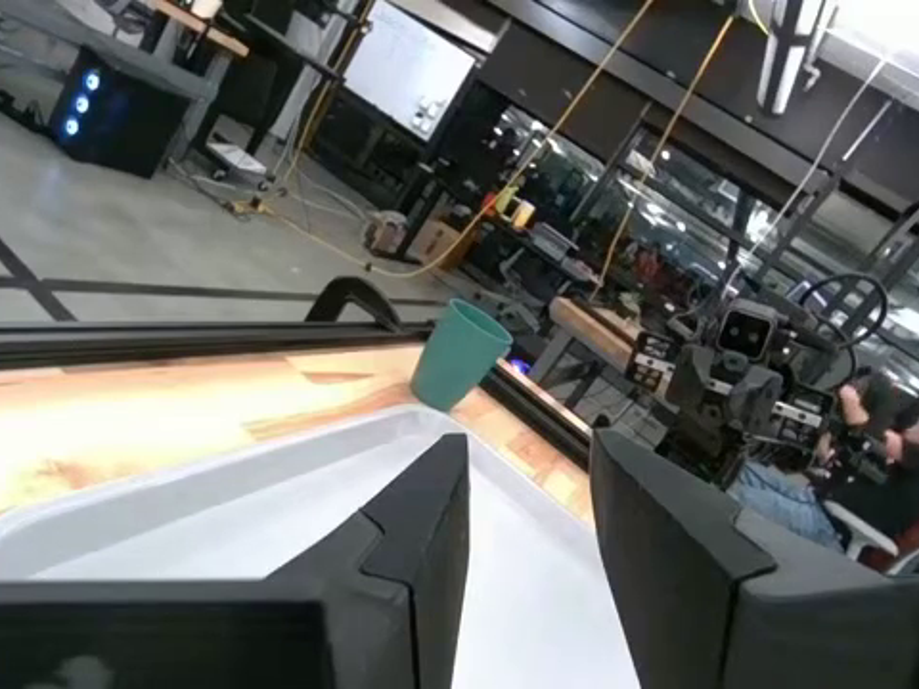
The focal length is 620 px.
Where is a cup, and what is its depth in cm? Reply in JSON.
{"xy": [471, 341], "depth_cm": 62.8}
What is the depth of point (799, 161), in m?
4.638
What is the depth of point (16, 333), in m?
0.354
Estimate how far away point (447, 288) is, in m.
5.388
